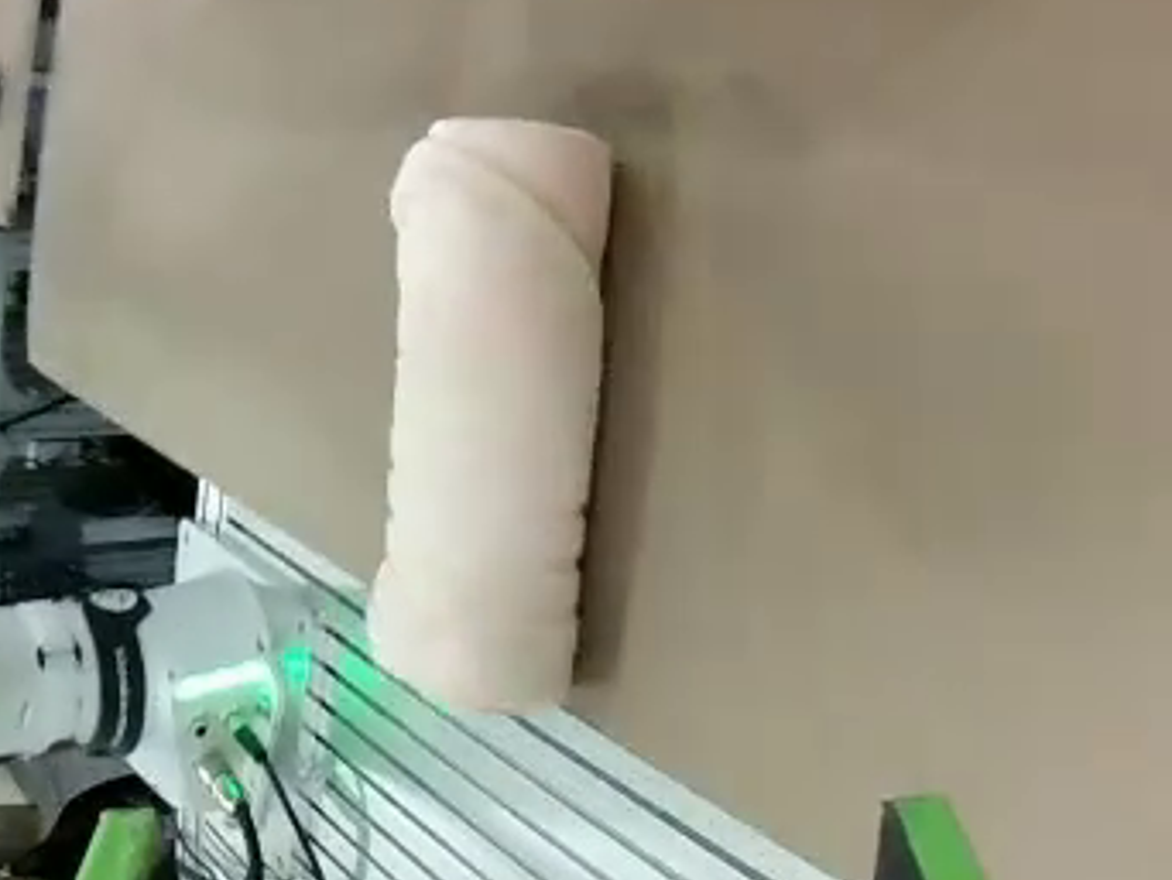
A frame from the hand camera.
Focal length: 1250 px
> the cream-pink towel roll how wide
0.074 meters
